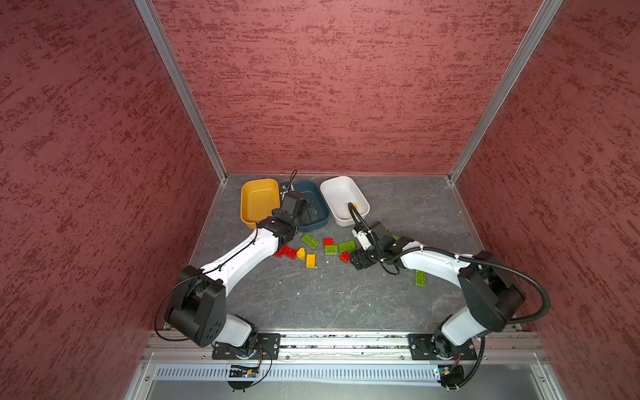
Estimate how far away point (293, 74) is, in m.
0.87
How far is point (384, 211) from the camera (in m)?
1.10
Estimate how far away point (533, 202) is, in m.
0.80
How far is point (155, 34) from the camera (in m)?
0.77
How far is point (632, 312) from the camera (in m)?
0.53
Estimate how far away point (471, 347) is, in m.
0.75
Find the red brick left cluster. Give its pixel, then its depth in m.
(290, 253), 0.946 m
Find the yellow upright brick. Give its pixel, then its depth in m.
(310, 258), 0.942 m
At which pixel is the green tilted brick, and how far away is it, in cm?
(307, 238), 98.5 cm
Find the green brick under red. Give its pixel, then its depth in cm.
(328, 249), 95.9 cm
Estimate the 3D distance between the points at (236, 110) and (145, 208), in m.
0.51
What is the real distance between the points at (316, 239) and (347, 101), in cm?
56.8
